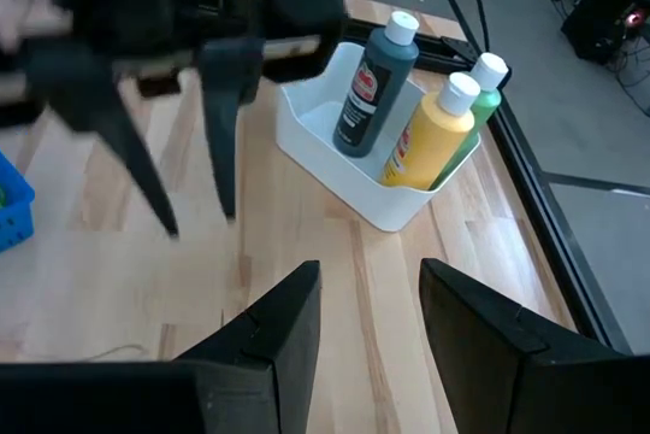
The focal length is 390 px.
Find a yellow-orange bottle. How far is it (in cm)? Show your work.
Position in the image: (441, 124)
Edge pixels: (397, 184), (471, 78)
Span in pixels = √((471 - 397)² + (184 - 78)²) = 129 px
True span ≈ 10.8 cm
Distance = focal length × true span / span in pixels = 390 × 10.8 / 129 = 32.7 cm
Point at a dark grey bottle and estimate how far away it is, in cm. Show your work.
Position in the image: (389, 56)
Edge pixels: (355, 74), (398, 94)
Span in pixels = √((398 - 355)² + (94 - 74)²) = 47 px
True span ≈ 4.6 cm
Distance = focal length × true span / span in pixels = 390 × 4.6 / 47 = 38.2 cm
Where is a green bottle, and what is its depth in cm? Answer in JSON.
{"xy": [489, 72], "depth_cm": 33.9}
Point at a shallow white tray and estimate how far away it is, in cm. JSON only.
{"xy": [312, 98], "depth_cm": 46.7}
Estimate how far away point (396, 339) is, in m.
0.351
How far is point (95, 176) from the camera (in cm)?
35.7
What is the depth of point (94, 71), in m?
0.152
